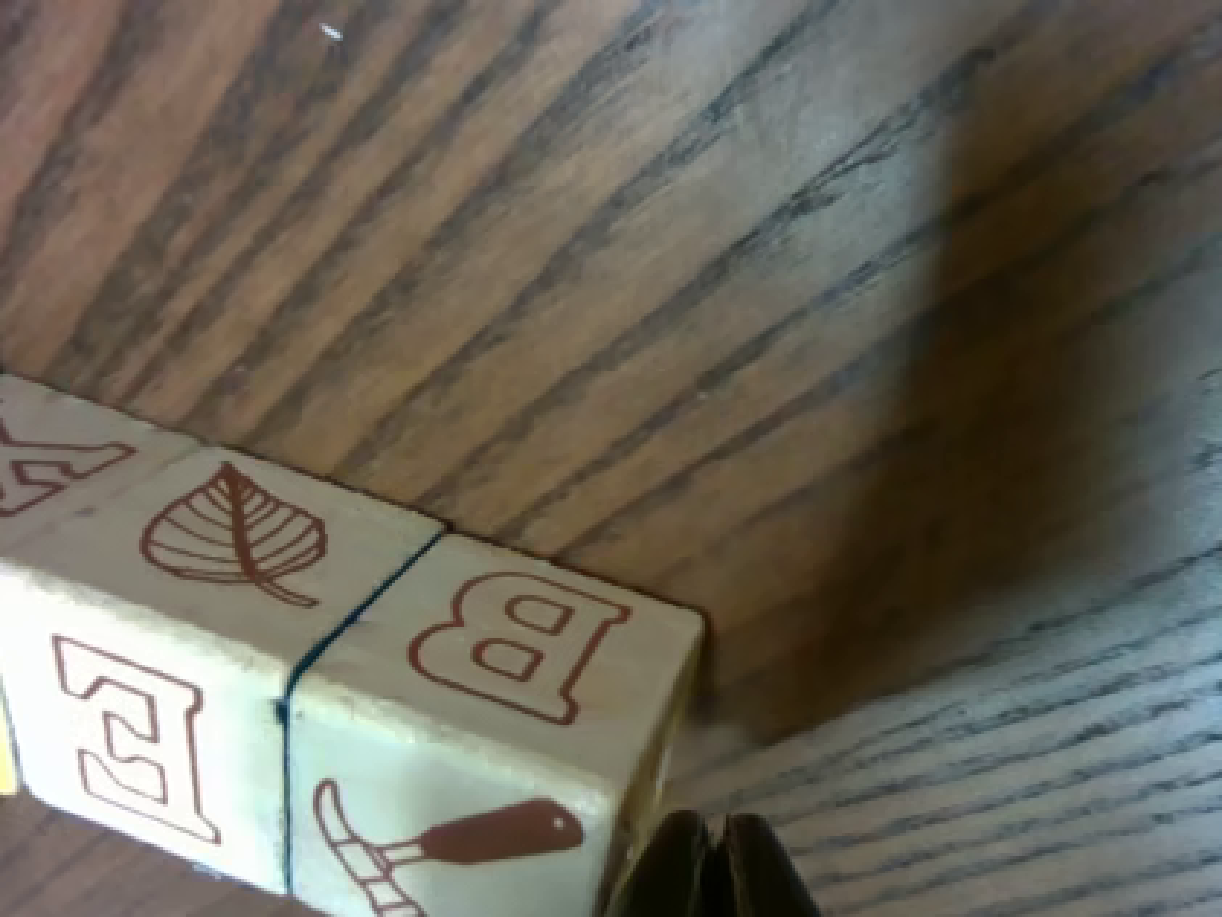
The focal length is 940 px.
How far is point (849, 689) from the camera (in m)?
0.10
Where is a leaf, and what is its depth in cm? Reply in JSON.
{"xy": [227, 538], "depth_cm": 9.1}
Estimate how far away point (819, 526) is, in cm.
9.5
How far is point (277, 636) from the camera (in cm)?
8.1
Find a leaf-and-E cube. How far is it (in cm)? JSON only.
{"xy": [175, 599], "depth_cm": 8.2}
